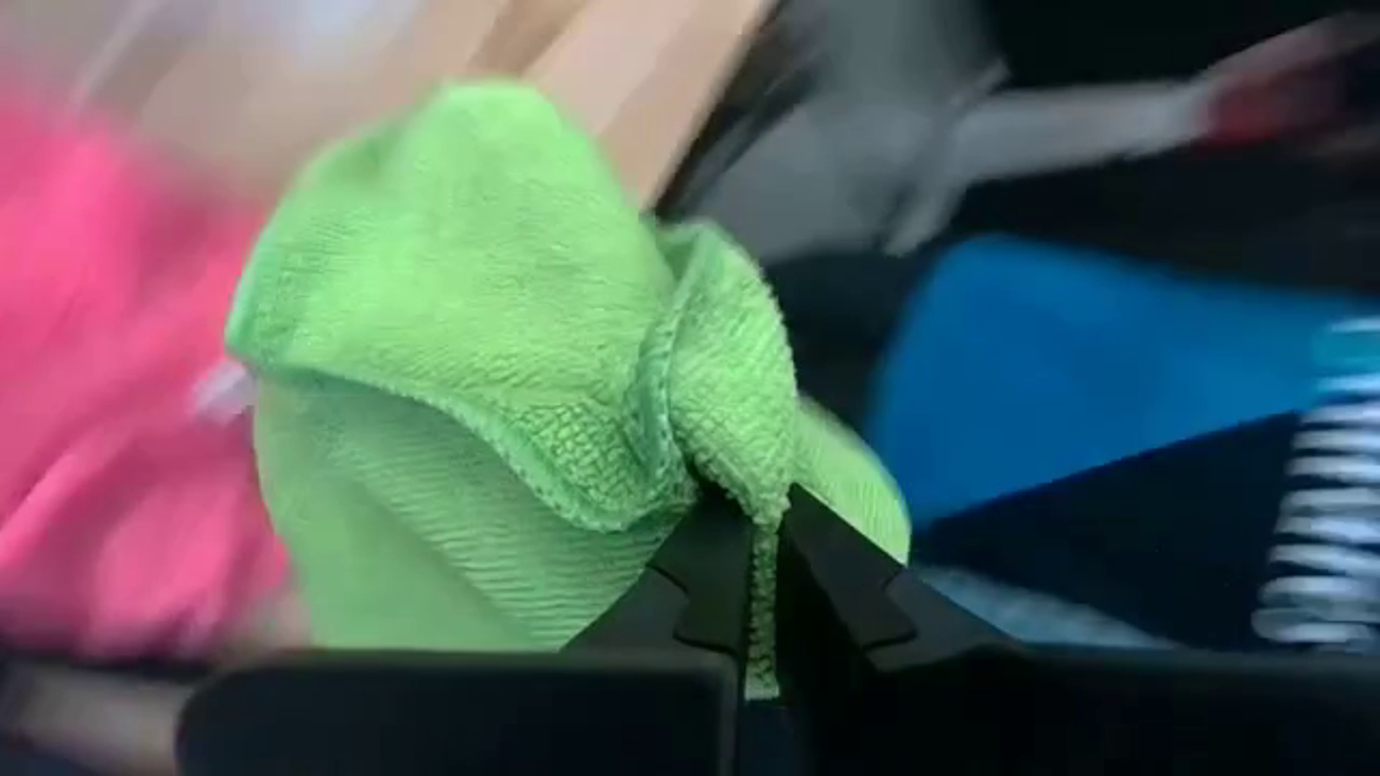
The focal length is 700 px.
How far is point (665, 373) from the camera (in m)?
0.097
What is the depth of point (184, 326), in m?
0.279
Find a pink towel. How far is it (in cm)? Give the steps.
Location: (141, 552)
Edges: (143, 158), (143, 652)
Size in the image = 652 - 158 = 494 px
Physical size ≈ 19.6 cm
Depth = focal length × physical size / size in the image = 700 × 19.6 / 494 = 27.8 cm
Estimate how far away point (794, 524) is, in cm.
8.6
